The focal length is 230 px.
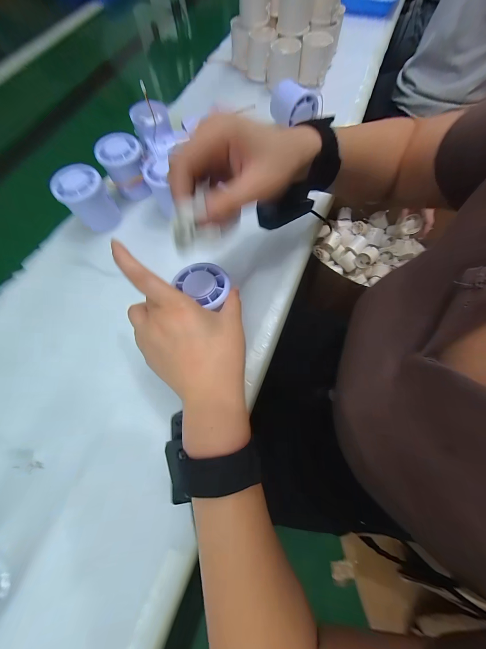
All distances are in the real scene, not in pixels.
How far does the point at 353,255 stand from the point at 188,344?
0.76 meters

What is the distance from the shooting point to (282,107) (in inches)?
14.33

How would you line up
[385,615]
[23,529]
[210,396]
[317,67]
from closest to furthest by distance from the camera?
[210,396] < [23,529] < [317,67] < [385,615]

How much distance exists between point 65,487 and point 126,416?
75 mm

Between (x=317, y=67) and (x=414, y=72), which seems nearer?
(x=317, y=67)

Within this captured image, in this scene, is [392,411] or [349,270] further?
[349,270]

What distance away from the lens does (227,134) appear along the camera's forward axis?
142 mm

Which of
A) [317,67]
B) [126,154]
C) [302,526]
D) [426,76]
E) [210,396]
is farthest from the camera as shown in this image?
[426,76]

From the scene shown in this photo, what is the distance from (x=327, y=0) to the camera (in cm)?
38.2

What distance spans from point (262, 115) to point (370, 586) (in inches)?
51.49

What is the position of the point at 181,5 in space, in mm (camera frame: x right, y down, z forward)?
(-199, -1036, 744)

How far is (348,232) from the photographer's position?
85.9 centimetres

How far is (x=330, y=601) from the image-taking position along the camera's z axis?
682 mm

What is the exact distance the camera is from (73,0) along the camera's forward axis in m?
0.65

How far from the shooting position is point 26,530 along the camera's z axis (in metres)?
0.20

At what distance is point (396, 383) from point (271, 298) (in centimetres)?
16.0

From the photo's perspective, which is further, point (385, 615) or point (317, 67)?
point (385, 615)

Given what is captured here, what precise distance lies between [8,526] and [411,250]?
3.610 ft

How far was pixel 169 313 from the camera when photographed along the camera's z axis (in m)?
0.16

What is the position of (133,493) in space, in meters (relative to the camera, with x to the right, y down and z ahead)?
(-0.099, 0.152, 0.206)

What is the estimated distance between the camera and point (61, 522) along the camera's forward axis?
0.20 metres

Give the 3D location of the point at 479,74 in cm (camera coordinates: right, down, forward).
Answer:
(56.9, -59.9, 54.8)

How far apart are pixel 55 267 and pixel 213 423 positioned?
29.9 cm
